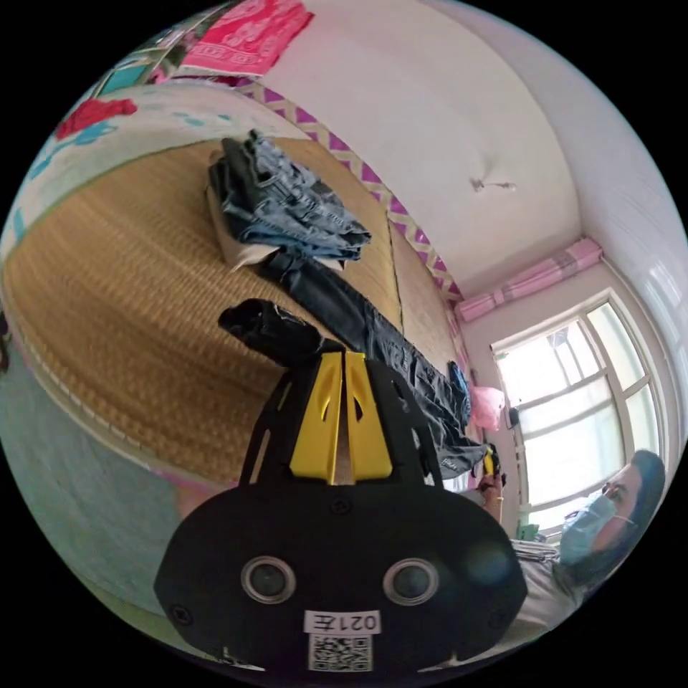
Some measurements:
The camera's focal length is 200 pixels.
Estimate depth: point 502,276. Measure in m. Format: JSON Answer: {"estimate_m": 2.421}
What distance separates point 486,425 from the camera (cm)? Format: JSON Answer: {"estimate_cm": 152.6}
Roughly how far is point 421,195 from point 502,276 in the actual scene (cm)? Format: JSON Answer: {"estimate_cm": 176.3}
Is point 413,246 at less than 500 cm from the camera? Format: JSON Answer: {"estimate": true}
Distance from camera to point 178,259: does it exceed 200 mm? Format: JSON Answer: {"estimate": true}
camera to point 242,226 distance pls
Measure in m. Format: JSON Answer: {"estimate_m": 0.333}
